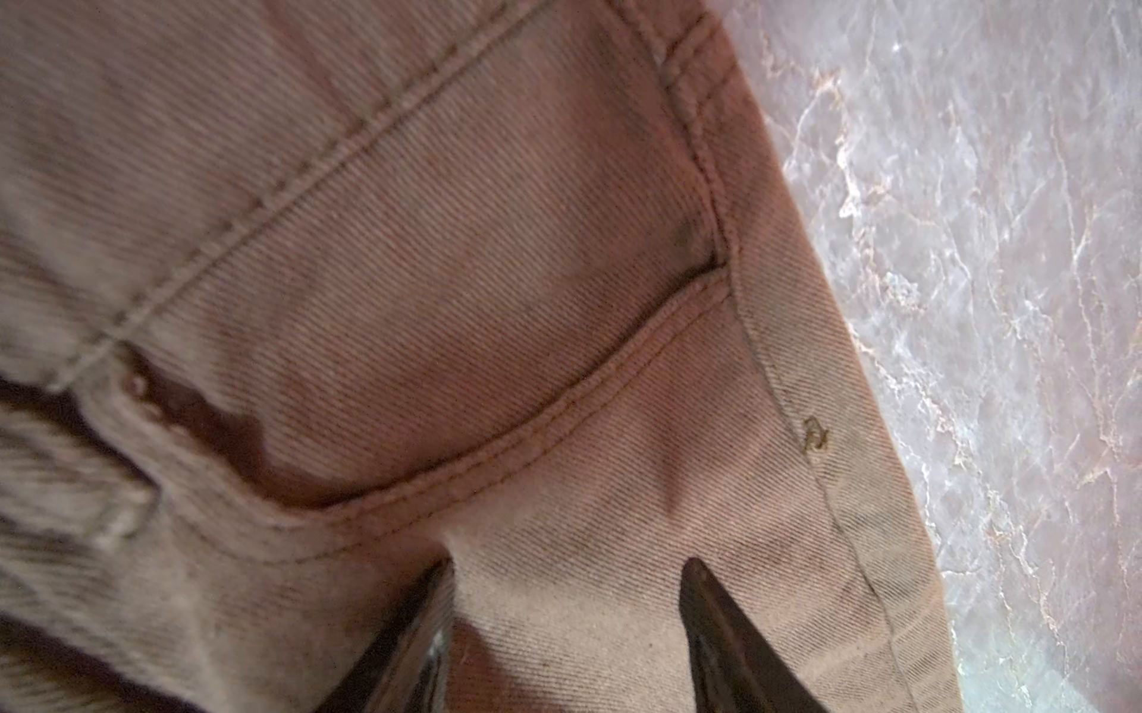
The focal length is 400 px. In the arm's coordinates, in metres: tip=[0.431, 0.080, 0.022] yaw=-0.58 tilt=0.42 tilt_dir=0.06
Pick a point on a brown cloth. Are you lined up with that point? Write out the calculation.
Brown cloth: pixel (418, 300)
Going straight down, the gripper lands at: (554, 562)
Error right in the image ≈ -0.027 m
Error up in the image ≈ 0.063 m
Image right, in the arm's axes = (cos(yaw), sin(yaw)) = (cos(-0.58), sin(-0.58)) = (0.836, -0.548)
Image up, in the arm's axes = (-sin(yaw), cos(yaw)) = (0.548, 0.836)
Move = error right × image right + error up × image up = -0.027 × (0.836, -0.548) + 0.063 × (0.548, 0.836) = (0.012, 0.067) m
New position = tip + move = (0.431, 0.080) + (0.012, 0.067) = (0.443, 0.147) m
Length of the move = √(0.012² + 0.067²) = 0.068 m
Lined up (within 0.02 m)? 0.068 ≥ 0.02, so no
